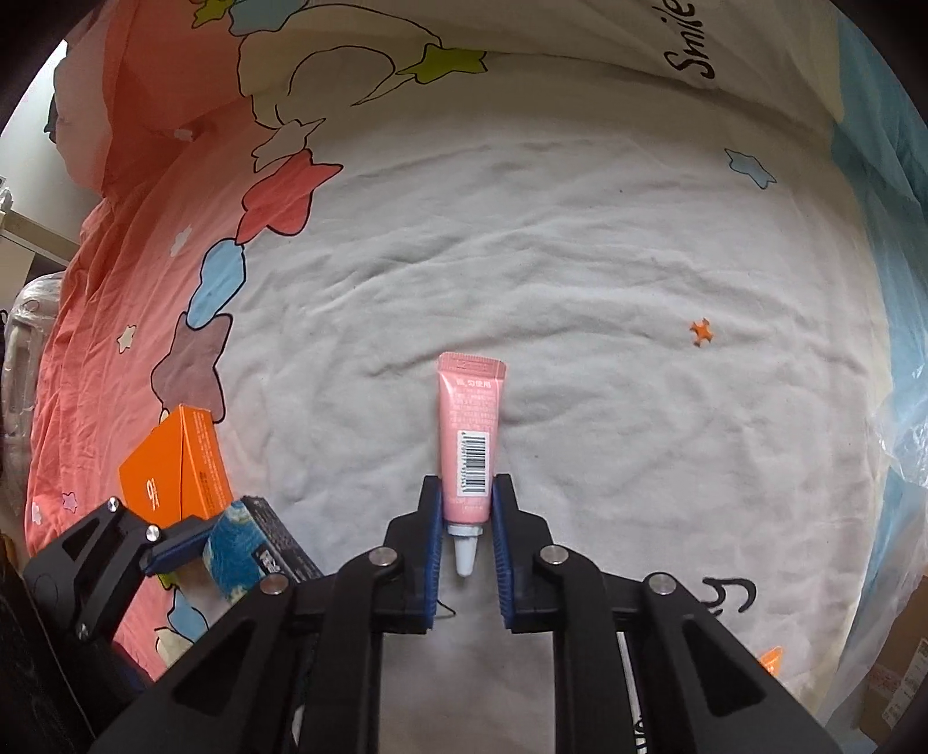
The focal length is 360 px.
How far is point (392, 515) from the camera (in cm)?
13.4
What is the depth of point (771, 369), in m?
0.110
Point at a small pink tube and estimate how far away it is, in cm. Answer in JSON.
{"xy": [468, 380], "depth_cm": 12.5}
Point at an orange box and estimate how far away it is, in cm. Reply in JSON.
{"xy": [172, 477], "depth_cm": 13.6}
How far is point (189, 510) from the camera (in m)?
0.132
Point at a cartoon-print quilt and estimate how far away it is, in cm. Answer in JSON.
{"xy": [340, 195], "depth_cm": 16.5}
